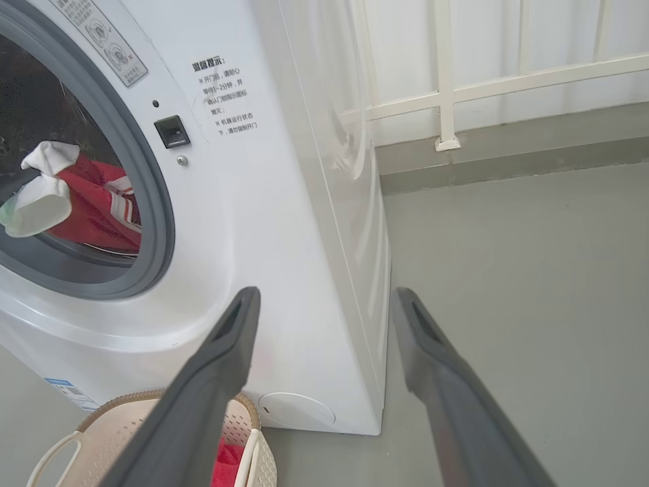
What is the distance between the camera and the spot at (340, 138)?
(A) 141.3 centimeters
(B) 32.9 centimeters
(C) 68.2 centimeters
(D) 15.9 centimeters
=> (B)
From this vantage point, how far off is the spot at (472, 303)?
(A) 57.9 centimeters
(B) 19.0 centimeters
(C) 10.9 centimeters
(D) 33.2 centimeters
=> (A)
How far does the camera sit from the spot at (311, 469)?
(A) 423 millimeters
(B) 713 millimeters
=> (A)
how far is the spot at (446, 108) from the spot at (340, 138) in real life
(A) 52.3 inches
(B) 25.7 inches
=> (B)
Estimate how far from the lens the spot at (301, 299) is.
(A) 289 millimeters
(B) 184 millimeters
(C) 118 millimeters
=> (A)
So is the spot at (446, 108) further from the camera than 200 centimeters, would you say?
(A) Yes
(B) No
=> (B)
